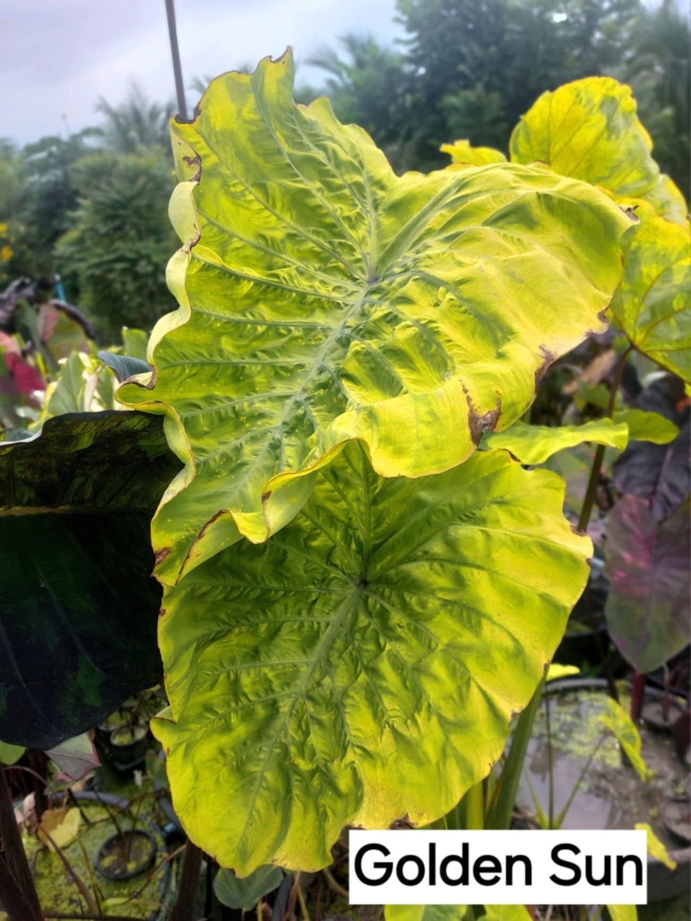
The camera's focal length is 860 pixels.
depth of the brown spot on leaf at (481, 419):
77 centimeters.
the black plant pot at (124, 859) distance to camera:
160 centimeters.
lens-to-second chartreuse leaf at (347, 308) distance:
94 centimeters.
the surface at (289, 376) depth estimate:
88 centimeters.
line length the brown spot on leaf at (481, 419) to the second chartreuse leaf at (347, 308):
25 centimeters.
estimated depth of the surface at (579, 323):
85 centimeters.
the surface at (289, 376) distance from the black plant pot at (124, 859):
115 centimeters.
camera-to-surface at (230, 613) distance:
90 centimeters.
